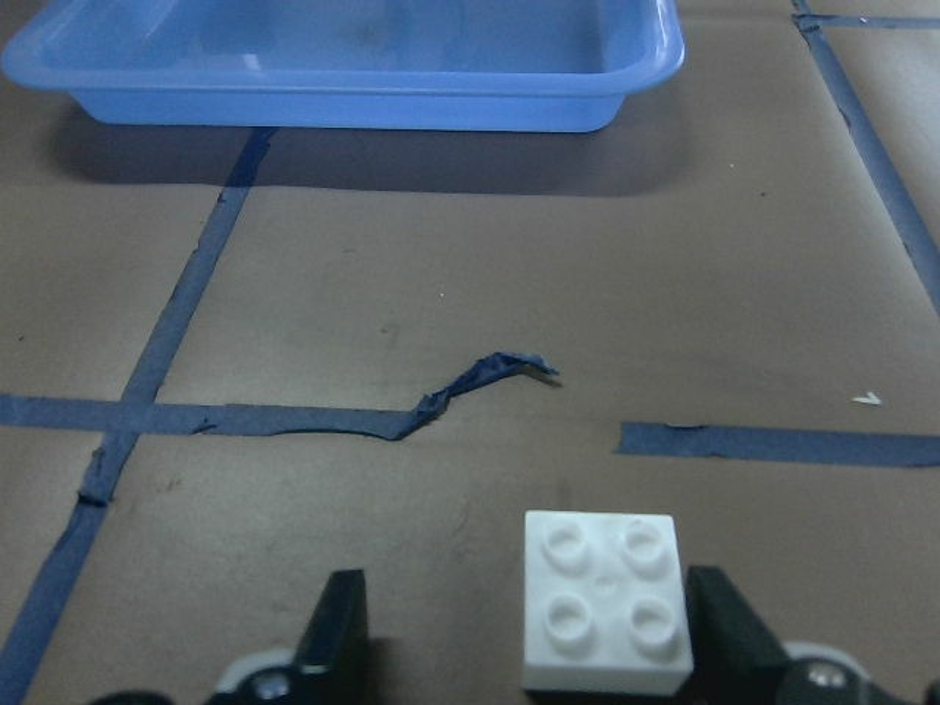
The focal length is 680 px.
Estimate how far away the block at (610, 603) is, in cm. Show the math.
Real span ≈ 3.1 cm
Endpoints: (524, 602), (683, 604)
Span in pixels = √((683 - 524)² + (604 - 602)²) = 159 px
Depth = focal length · real span / span in pixels = 680 · 3.1 / 159 = 13.3 cm
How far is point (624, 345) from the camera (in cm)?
20.3
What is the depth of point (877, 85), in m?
0.290
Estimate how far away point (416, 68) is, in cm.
30.5
